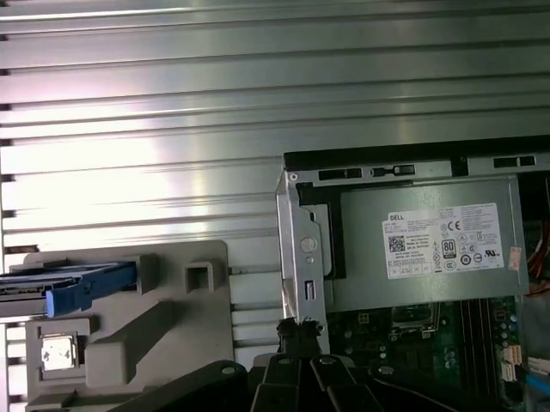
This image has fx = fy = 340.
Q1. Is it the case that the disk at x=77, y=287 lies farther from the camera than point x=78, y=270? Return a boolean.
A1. False

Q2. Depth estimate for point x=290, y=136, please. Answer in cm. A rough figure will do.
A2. 38

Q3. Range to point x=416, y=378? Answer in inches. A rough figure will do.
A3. 4

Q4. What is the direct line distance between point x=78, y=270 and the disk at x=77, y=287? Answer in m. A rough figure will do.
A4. 0.07

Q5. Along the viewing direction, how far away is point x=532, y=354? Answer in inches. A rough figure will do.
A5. 15

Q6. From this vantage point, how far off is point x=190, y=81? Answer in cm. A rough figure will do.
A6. 38

